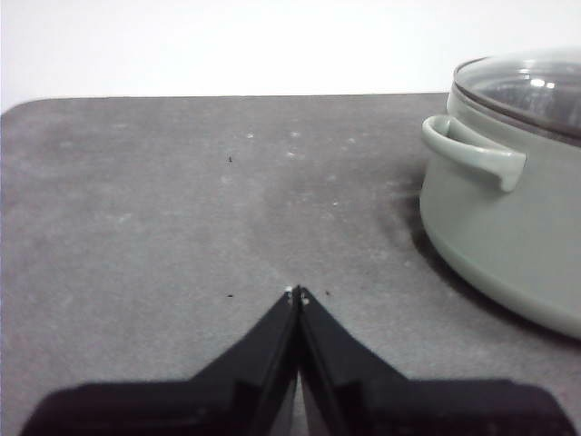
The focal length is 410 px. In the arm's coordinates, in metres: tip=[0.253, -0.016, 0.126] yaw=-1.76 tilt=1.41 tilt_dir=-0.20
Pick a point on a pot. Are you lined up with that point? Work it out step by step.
Pot: at (501, 197)
Going straight down, the gripper lands: below the picture
Gap right in the picture ~ 0.126 m
Gap up in the picture ~ 0.124 m
Picture right, in the arm's axes = (cos(yaw), sin(yaw)) = (cos(-1.76), sin(-1.76)) = (-0.188, -0.982)
Picture up, in the arm's axes = (-sin(yaw), cos(yaw)) = (0.982, -0.188)
Move = gap right * picture right + gap up * picture up = 0.126 * (-0.188, -0.982) + 0.124 * (0.982, -0.188) = (0.098, -0.147) m
Target = tip + move = (0.253, -0.016) + (0.098, -0.147) = (0.351, -0.163) m
Distance to move = sqrt(0.098**2 + (-0.147)**2) = 0.177 m
Lined up (within 0.02 m)? 0.177 >= 0.02, so no
